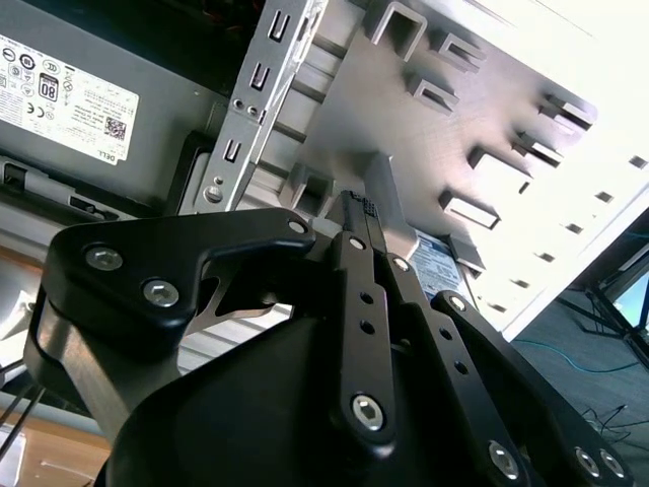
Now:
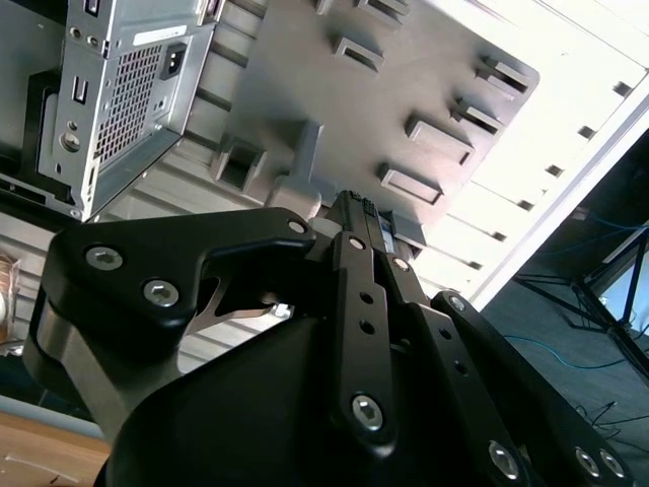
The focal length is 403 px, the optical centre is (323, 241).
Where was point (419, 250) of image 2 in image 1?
[478, 272]
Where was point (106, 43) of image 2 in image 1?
[264, 112]
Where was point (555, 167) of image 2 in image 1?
[605, 194]
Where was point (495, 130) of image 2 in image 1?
[556, 163]
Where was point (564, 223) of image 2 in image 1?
hidden
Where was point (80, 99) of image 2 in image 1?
[230, 158]
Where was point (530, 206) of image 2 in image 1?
[580, 230]
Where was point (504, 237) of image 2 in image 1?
[552, 258]
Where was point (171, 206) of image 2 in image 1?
hidden
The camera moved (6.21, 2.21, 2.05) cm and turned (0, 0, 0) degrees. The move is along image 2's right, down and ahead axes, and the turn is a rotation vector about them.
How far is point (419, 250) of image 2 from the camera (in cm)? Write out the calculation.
In image 1: (478, 272)
Lens distortion: small
With the camera's turn undone = (478, 272) rotated by (0, 0, 0) degrees = (478, 272)
Shift in x = 478 − 419 = 59 px
Pixels from centre = 478 − 323 = 155 px
Depth = (focal length × move right − pixels from centre × move ahead) / shift = (403 × 6.21 − 155 × 2.05) / 59 = (2502.63 − 317.75) / 59 = 2184.88 / 59 = 37.0 cm
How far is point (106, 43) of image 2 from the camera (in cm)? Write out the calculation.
In image 1: (264, 112)
Lens distortion: small
With the camera's turn undone = (264, 112) rotated by (0, 0, 0) degrees = (264, 112)
Shift in x = 264 − 106 = 158 px
Pixels from centre = 264 − 323 = -59 px
Depth = (focal length × move right − pixels from centre × move ahead) / shift = (403 × 6.21 − (-59) × 2.05) / 158 = (2502.63 − (-120.95)) / 158 = 2623.58 / 158 = 16.6 cm
